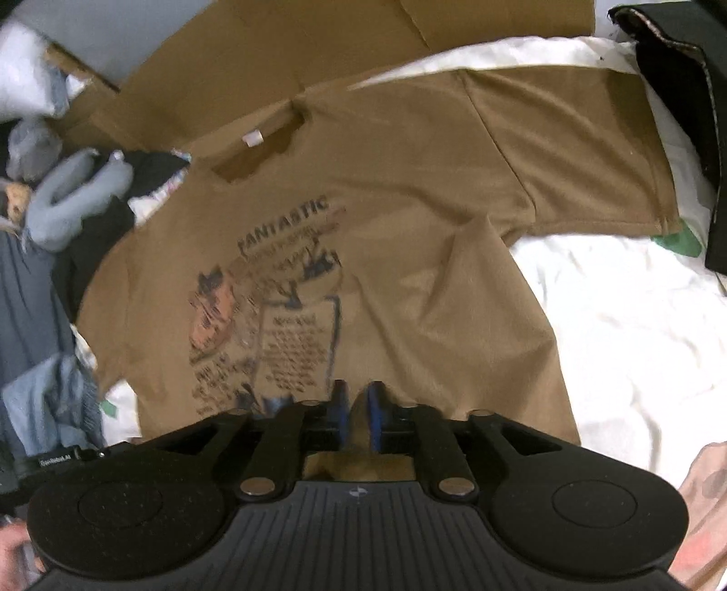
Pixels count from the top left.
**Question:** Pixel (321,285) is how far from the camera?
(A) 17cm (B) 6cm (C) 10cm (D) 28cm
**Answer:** (D)

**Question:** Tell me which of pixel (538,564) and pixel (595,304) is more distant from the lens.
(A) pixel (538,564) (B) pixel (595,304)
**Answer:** (B)

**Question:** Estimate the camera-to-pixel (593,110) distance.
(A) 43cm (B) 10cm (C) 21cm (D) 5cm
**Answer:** (C)

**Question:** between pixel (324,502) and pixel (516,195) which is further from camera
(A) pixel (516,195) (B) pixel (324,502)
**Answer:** (A)

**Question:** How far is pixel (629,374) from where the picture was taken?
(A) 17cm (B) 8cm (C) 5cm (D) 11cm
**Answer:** (A)

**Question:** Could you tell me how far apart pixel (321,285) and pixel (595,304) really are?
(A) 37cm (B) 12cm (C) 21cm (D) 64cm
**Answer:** (C)

